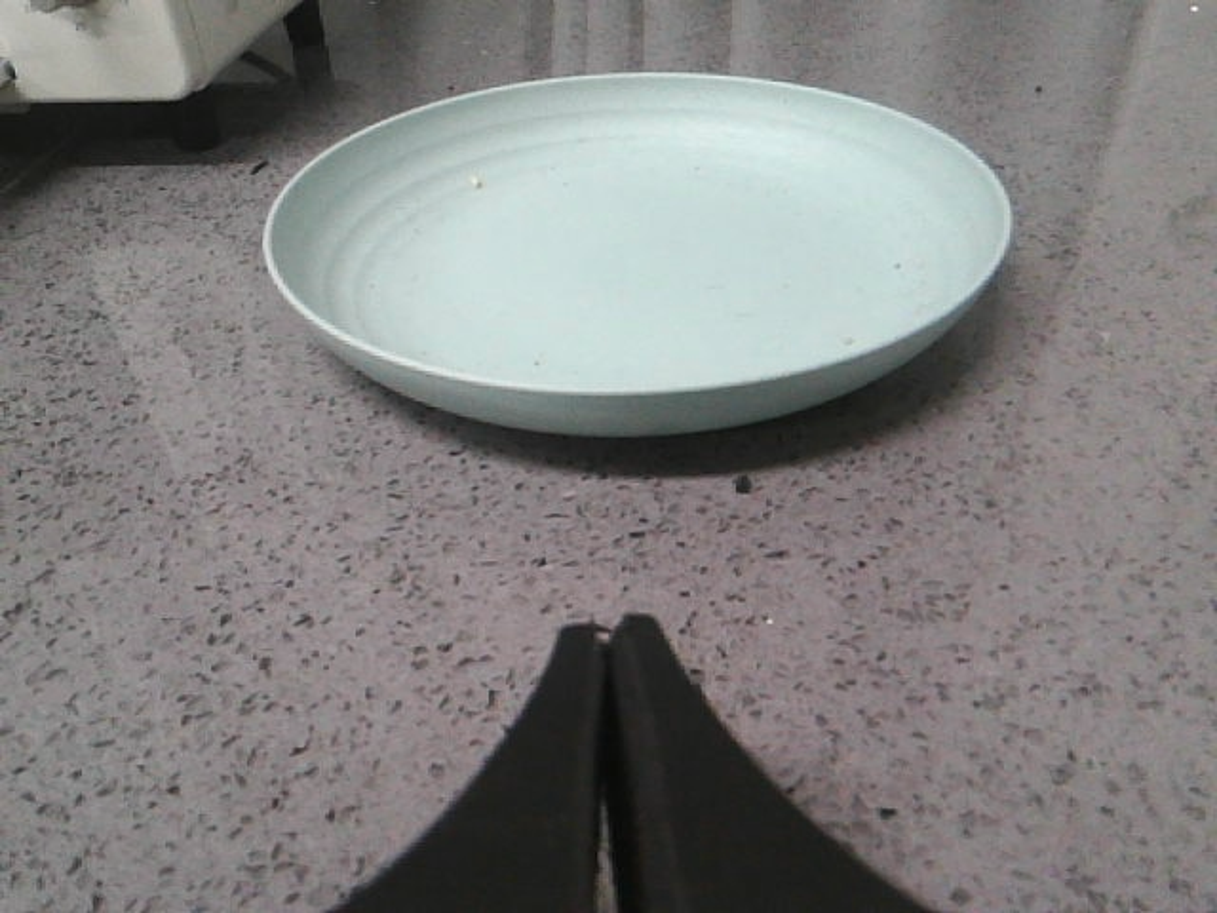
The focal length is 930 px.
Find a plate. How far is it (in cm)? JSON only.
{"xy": [637, 250], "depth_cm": 28.7}
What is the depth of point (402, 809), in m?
0.147
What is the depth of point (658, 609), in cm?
17.8
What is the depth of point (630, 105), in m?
0.346
